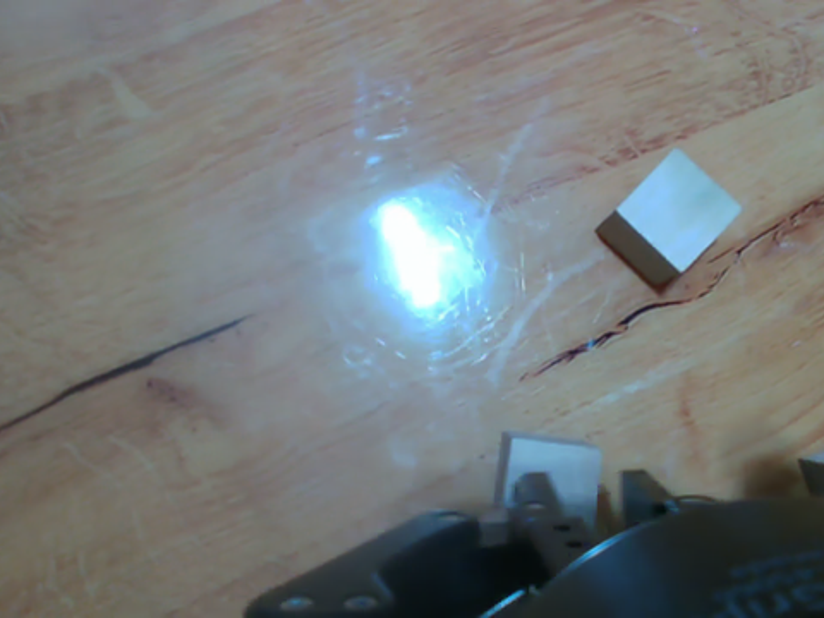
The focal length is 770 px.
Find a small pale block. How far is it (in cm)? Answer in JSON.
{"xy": [677, 212], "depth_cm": 25.2}
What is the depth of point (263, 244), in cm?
27.8
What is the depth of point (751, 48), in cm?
28.9
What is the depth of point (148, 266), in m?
0.276
